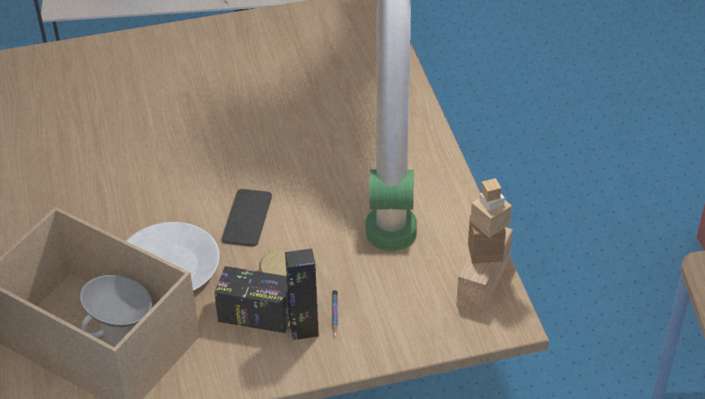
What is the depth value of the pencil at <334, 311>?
7.9 feet.
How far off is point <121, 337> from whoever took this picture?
7.7 feet.
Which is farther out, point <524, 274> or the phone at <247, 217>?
Point <524, 274>.
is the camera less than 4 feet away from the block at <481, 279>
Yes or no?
No.
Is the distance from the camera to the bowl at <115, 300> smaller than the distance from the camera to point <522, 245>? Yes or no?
Yes.
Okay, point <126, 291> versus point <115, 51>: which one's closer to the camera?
Point <126, 291>.
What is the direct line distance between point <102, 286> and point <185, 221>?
1.0 feet.
